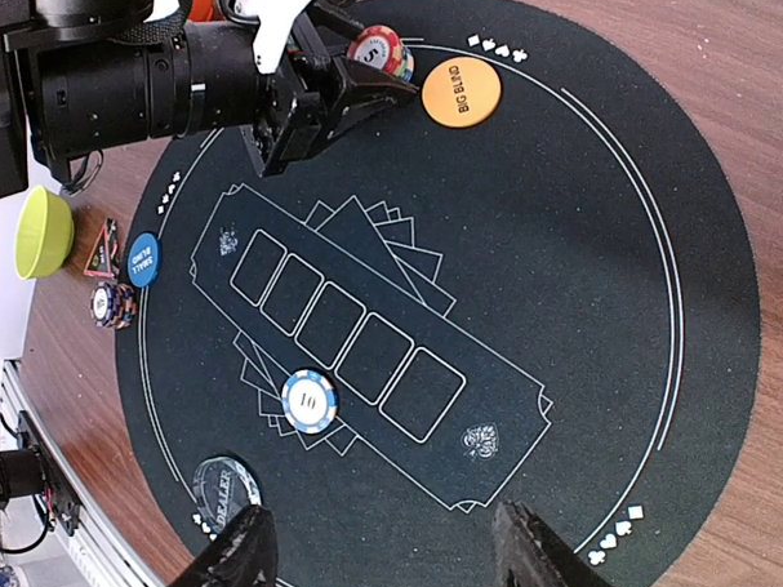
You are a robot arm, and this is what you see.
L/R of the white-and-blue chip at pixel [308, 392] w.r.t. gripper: left
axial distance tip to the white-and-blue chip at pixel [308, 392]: 155 millimeters
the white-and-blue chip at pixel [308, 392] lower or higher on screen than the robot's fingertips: higher
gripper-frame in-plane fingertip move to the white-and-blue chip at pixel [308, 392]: left: 43 millimeters; down: 75 millimeters
